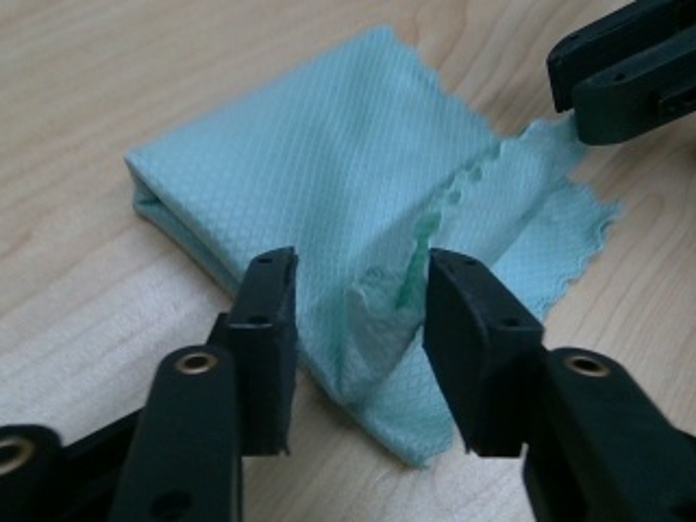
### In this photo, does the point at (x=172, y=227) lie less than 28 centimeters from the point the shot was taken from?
yes

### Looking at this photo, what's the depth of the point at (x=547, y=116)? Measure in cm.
Close to 20.6 centimeters.

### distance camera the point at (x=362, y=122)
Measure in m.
It's about 0.175 meters away.

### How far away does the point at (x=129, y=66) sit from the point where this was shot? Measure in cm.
About 16.7 centimeters.

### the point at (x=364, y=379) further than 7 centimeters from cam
yes

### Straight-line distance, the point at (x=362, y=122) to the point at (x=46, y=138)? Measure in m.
Close to 0.107 meters.

